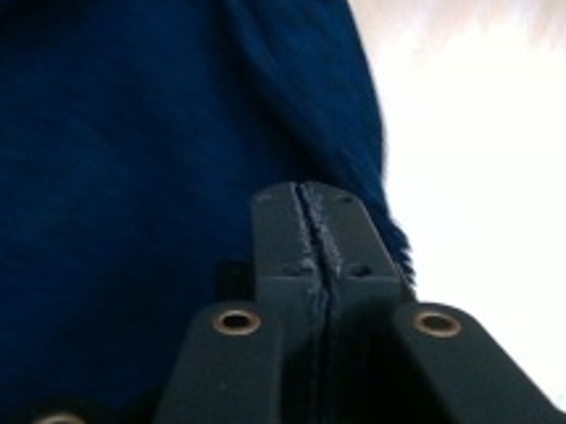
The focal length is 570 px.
The depth of the spot at (464,109) is 17.3cm.
The blue knit located at (19,183) is at a depth of 12.2cm.
In the comparison between the spot at (185,159) and the spot at (485,119), the closer to the camera is the spot at (185,159).
The estimated distance from the spot at (464,109) to the blue knit located at (19,183) is 12.5cm.
The range from the camera to the spot at (51,248) is 11.8cm.
